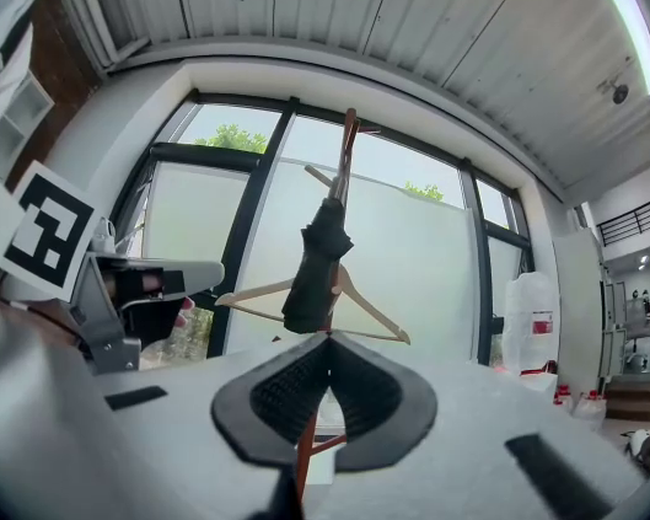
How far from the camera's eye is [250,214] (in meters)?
0.918

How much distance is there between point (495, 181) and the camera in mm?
1446

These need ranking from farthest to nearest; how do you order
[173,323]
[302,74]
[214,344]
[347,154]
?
[302,74], [214,344], [347,154], [173,323]

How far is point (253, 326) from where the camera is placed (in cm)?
88.1

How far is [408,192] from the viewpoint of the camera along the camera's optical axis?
48.14 inches

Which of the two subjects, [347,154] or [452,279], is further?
[452,279]

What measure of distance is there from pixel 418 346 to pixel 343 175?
3.587ft

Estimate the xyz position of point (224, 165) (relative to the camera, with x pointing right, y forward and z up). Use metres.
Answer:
(-0.645, 1.004, 0.588)

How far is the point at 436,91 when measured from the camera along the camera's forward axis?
3.110 feet

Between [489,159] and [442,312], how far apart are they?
151.5 centimetres

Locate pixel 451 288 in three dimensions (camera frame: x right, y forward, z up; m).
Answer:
(0.870, 1.134, -0.210)

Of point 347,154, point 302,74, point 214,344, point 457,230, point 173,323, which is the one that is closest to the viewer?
point 173,323

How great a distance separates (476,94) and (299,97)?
149.4 centimetres

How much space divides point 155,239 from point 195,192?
0.397 metres

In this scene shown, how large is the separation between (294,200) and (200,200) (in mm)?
601

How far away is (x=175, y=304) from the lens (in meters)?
0.144

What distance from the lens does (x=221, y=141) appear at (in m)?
1.104

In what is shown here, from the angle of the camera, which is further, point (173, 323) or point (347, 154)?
point (347, 154)

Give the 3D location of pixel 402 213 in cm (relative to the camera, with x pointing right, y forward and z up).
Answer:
(52.9, 118.0, 31.3)

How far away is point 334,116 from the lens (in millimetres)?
1228

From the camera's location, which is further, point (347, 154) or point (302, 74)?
point (302, 74)

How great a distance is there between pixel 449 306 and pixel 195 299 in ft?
4.917

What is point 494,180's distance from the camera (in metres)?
1.443
